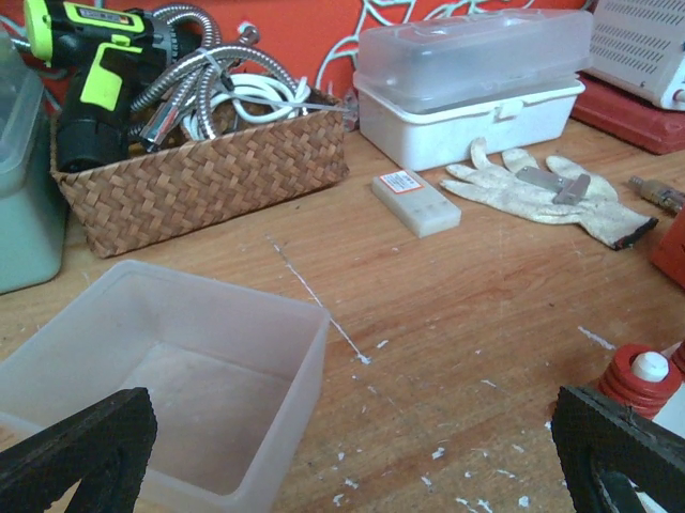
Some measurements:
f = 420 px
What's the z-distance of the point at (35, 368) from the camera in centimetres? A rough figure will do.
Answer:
Roughly 22 cm
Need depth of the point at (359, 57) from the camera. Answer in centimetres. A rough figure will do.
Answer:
Roughly 51 cm
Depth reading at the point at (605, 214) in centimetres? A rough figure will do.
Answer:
Roughly 41 cm
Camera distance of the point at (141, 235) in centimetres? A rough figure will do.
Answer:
Roughly 37 cm
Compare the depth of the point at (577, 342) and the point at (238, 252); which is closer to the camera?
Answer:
The point at (577, 342)
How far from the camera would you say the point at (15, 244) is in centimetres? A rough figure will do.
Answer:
Roughly 31 cm
